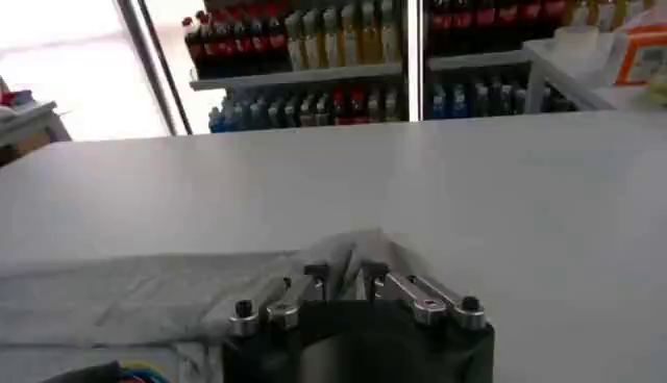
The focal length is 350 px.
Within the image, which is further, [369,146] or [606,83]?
[606,83]

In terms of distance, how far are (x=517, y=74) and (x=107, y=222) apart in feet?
4.826

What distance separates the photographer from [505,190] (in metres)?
0.425

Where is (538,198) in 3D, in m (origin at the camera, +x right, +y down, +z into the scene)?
(0.237, 0.000, 0.405)

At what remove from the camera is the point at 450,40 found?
48.32 inches

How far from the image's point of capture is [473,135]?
55.9cm

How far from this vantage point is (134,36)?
2.040 metres

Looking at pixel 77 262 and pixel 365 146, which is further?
pixel 365 146

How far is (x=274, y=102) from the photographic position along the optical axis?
60.90 inches

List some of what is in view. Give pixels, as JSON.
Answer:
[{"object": "shirt", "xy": [360, 245]}]

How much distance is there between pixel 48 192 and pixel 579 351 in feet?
2.547

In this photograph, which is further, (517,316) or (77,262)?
(77,262)

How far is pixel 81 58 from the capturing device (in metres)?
2.242

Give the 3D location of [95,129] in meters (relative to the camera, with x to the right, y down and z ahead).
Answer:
(-1.800, -0.510, 2.541)

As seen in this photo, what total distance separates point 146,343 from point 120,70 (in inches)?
98.48

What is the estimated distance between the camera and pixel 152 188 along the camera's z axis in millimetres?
550

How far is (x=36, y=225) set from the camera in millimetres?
504

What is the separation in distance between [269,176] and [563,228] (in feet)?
1.273
